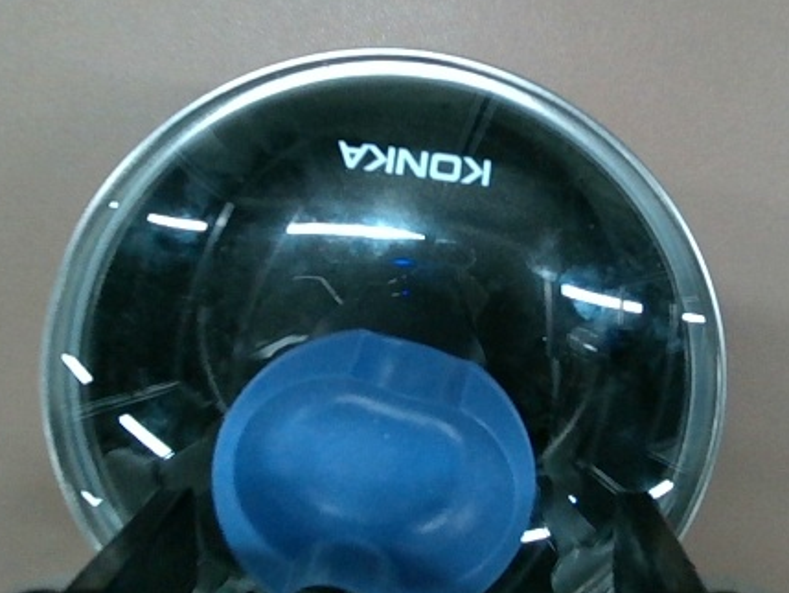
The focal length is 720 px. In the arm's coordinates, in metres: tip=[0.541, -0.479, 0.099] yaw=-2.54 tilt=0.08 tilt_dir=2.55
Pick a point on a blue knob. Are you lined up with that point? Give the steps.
Blue knob: pixel (368, 496)
Spot straight below the gripper: (407, 504)
Error right in the image ≈ -0.005 m
Error up in the image ≈ 0.021 m
Image right, in the arm's axes = (cos(yaw), sin(yaw)) = (cos(-2.54), sin(-2.54)) = (-0.824, -0.566)
Image up, in the arm's axes = (-sin(yaw), cos(yaw)) = (0.566, -0.824)
Move = error right × image right + error up × image up = -0.005 × (-0.824, -0.566) + 0.021 × (0.566, -0.824) = (0.016, -0.014) m
New position = tip + move = (0.541, -0.479) + (0.016, -0.014) = (0.557, -0.493) m
Length of the move = √(0.016² + (-0.014)²) = 0.021 m
Lined up (within 0.02 m)? 0.021 ≥ 0.02, so no
